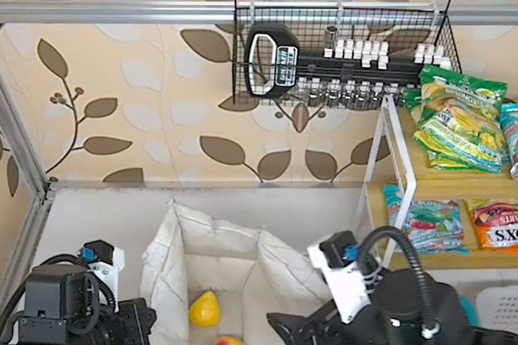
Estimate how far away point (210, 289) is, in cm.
99.9
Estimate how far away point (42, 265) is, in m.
0.585
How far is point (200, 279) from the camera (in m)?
0.999
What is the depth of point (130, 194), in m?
1.220
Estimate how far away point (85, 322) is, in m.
0.622
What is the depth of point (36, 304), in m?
0.552
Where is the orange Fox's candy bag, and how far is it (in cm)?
(508, 227), 91.2 cm
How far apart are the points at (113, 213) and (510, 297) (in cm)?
67.4
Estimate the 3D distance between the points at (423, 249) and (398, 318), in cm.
43.7
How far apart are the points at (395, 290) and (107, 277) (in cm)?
36.9
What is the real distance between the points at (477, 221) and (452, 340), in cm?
51.6
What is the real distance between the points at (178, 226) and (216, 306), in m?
0.216
